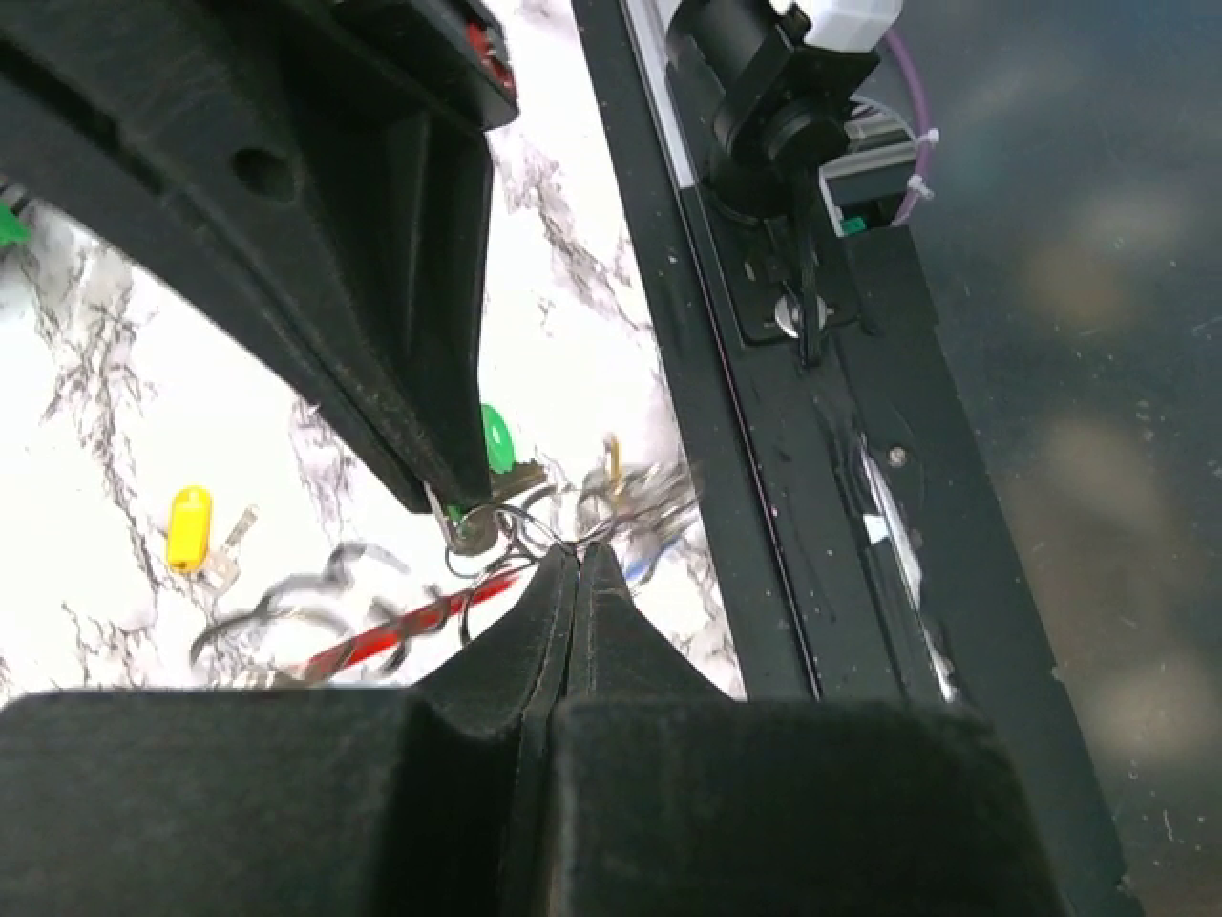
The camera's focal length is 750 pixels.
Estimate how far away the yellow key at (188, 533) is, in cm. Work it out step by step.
Real span: about 4.9 cm
Edge pixels: (184, 574), (193, 486)
Span in the image = sqrt((193 - 184)^2 + (574 - 486)^2) = 88 px
Depth = focal length * real span / span in the image = 750 * 4.9 / 88 = 41.8 cm
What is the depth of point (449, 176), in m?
0.15
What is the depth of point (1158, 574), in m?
0.40
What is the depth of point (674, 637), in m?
0.40
